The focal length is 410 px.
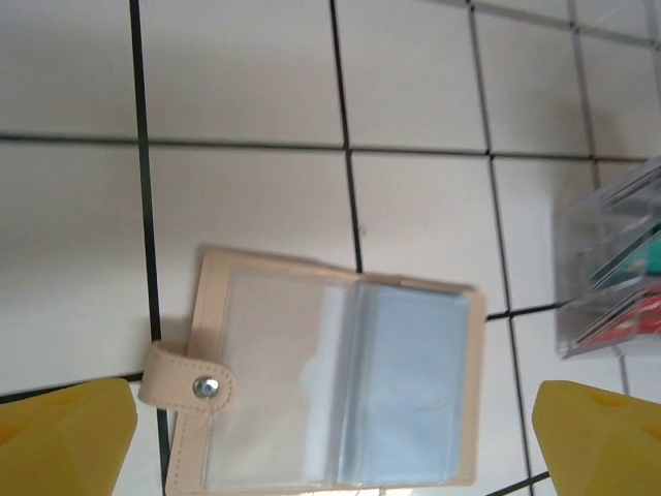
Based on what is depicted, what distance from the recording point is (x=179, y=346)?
0.175 metres

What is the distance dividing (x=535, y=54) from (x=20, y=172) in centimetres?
31.1

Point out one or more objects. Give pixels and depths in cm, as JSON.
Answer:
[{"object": "open card holder", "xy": [331, 382], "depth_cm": 19.3}]

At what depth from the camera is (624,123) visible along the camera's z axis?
31.3cm

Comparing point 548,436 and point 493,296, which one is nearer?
point 548,436

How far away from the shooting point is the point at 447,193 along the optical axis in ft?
0.786

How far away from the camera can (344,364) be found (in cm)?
19.7

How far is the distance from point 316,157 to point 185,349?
0.111m

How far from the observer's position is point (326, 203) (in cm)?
20.9

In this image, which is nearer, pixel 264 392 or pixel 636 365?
pixel 264 392

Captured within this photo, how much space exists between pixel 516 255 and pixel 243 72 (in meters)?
0.192

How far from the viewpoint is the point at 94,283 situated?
0.543 feet

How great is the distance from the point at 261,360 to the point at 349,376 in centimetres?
4.4

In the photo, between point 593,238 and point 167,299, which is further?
point 593,238

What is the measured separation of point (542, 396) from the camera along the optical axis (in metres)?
0.091

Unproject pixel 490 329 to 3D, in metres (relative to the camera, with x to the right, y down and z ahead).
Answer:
(0.096, 0.047, 0.242)

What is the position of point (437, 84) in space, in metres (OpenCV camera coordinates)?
(0.066, -0.100, 0.245)

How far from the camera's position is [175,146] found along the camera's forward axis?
183 mm
